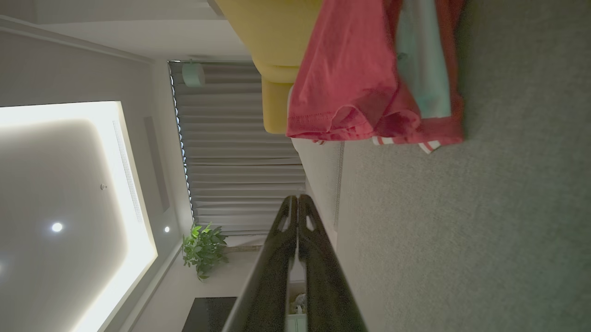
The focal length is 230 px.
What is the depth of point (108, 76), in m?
2.437
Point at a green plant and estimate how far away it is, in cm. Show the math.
Location: (204, 243)
Edge pixels: (184, 265), (223, 234)
Size in pixels = sqrt((223 - 184)^2 + (265 - 234)^2) = 50 px
Real size ≈ 70.6 cm
Depth = focal length * real size / size in pixels = 230 * 70.6 / 50 = 324.8 cm
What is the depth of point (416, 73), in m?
0.131
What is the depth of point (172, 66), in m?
3.236
